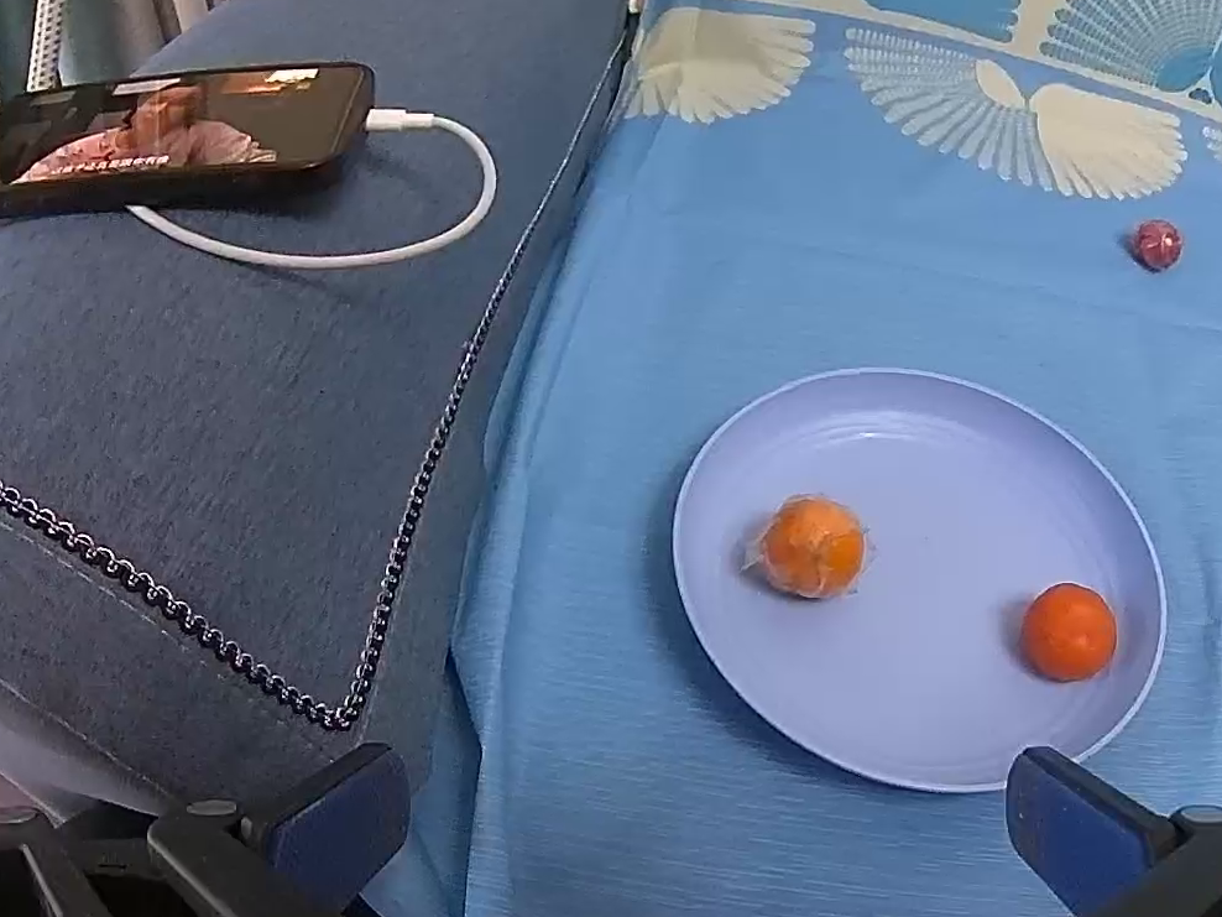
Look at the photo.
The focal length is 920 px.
Looking at this photo's reflection in a mirror, which side of the picture is the plate seen at 902,678 on, right or left?
left
To get the plate seen at 902,678 out of the picture by the longest sideways route, do I slide it right or left?
left
Does dragging the phone leftward take it away from the middle of the image?
yes
Is more or less of the phone found on the photo's right half than on its left half?
less
